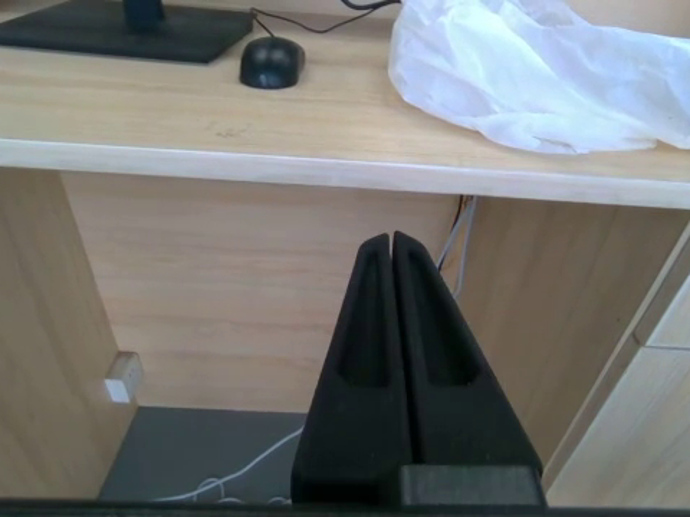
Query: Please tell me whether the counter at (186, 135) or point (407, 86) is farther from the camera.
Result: point (407, 86)
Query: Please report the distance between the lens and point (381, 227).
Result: approx. 86.1cm
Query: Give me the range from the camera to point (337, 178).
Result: approx. 29.8cm
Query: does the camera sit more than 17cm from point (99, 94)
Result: yes
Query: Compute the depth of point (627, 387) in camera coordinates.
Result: approx. 40.3cm
